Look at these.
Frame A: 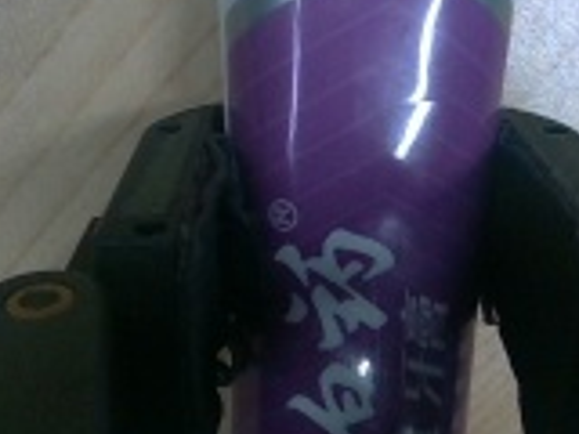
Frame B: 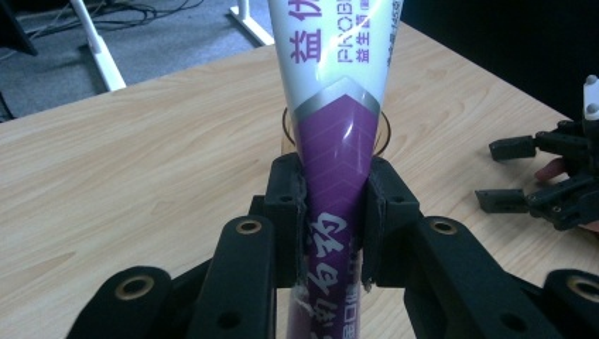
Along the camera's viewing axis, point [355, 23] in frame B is 8 cm out.
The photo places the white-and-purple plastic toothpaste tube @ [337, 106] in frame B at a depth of 8 cm.
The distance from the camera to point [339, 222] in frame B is 9 cm.
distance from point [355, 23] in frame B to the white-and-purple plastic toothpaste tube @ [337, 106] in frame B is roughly 2 cm
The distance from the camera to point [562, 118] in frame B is 41 cm.
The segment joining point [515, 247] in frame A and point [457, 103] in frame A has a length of 2 cm.
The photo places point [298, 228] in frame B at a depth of 8 cm.
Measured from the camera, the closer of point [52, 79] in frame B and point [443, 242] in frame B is point [443, 242] in frame B.
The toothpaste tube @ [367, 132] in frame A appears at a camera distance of 7 cm.
